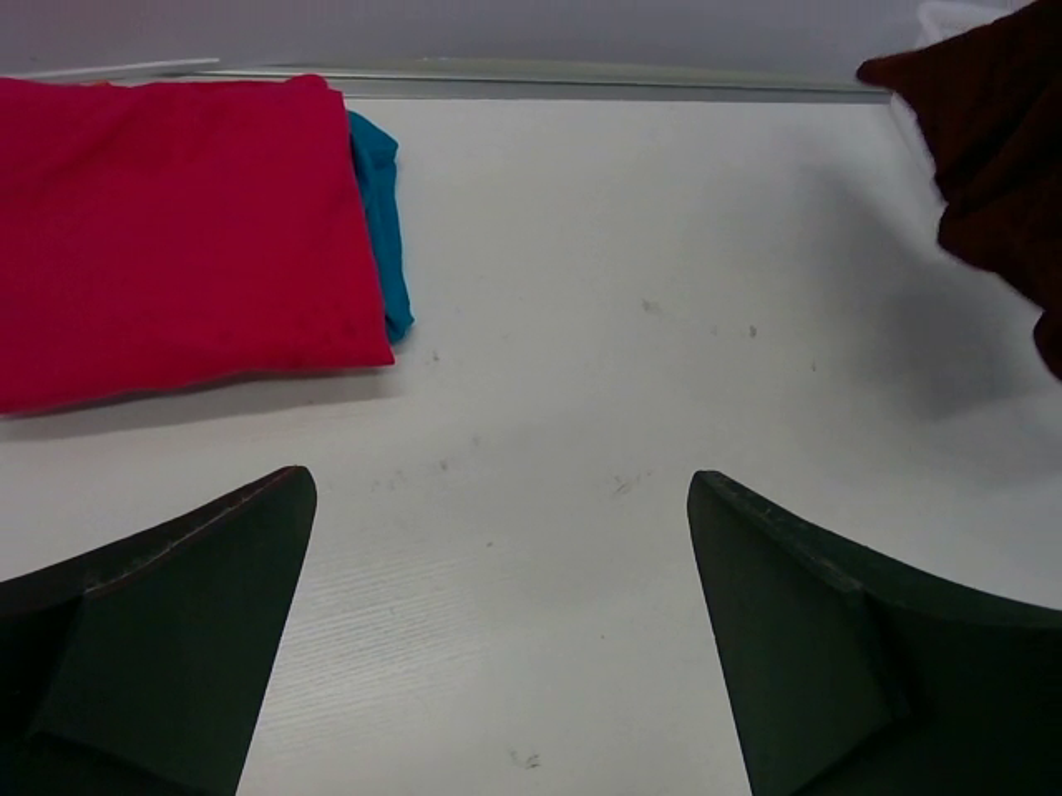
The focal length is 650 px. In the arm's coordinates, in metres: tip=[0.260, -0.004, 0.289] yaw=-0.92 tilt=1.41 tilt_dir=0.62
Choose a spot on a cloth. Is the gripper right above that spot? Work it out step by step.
Cloth: at (186, 247)
Where the gripper would land: (415, 666)
Error right in the image ≈ -0.165 m
Error up in the image ≈ 0.219 m
Image right, in the arm's axes = (cos(yaw), sin(yaw)) = (cos(-0.92), sin(-0.92)) = (0.606, -0.796)
Image up, in the arm's axes = (-sin(yaw), cos(yaw)) = (0.796, 0.606)
Move = error right × image right + error up × image up = -0.165 × (0.606, -0.796) + 0.219 × (0.796, 0.606) = (0.074, 0.264) m
Goal = tip + move = (0.260, -0.004) + (0.074, 0.264) = (0.334, 0.260) m
Distance to move = √(0.074² + 0.264²) = 0.274 m
Lined up (within 0.02 m)? 0.274 ≥ 0.02, so no
